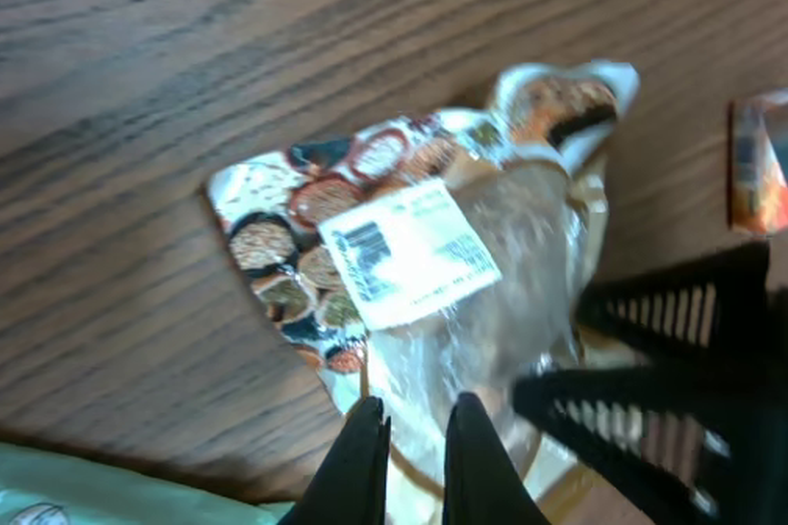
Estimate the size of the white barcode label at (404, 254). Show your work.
Actual size: about 4.7 cm
Endpoints: (346, 284), (467, 223)
Size in pixels = sqrt((467 - 346)^2 + (284 - 223)^2) = 136 px
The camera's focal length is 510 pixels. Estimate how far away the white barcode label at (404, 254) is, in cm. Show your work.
Distance = focal length * actual size / size in pixels = 510 * 4.7 / 136 = 17.6 cm
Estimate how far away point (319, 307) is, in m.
0.166
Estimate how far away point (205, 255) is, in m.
0.159
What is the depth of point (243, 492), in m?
0.173
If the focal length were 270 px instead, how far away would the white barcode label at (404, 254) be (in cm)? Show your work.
Distance = focal length * actual size / size in pixels = 270 * 4.7 / 136 = 9.3 cm
